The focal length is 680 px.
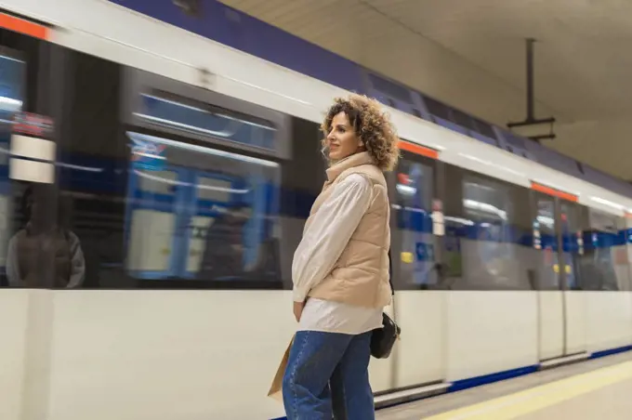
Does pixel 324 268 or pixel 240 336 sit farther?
pixel 240 336

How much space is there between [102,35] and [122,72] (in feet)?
0.58

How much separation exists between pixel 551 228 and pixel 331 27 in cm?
405

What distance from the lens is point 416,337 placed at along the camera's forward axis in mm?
4895

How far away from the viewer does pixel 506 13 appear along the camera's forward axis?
9281 mm

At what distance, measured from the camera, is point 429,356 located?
504 centimetres

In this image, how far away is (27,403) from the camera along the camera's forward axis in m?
2.54

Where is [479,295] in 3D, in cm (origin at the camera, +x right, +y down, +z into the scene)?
(139, 72, 575)

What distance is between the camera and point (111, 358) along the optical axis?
2822 millimetres

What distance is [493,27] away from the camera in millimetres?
9805

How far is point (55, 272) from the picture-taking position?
2.66 m

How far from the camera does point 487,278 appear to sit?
5988 mm

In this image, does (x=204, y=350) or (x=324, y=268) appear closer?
(x=324, y=268)

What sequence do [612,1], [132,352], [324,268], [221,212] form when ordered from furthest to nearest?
1. [612,1]
2. [221,212]
3. [132,352]
4. [324,268]

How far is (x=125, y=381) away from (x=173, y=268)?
1.81 feet

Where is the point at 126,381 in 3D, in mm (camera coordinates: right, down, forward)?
(-806, 731, 2877)

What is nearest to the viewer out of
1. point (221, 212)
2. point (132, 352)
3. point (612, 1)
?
point (132, 352)

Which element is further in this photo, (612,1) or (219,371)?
(612,1)

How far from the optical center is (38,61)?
2697mm

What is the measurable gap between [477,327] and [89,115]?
12.8ft

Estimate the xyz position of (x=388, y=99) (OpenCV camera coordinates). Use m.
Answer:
(0.53, -0.80, 4.89)

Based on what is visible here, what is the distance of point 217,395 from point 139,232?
898 mm

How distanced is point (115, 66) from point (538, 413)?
3.34 m
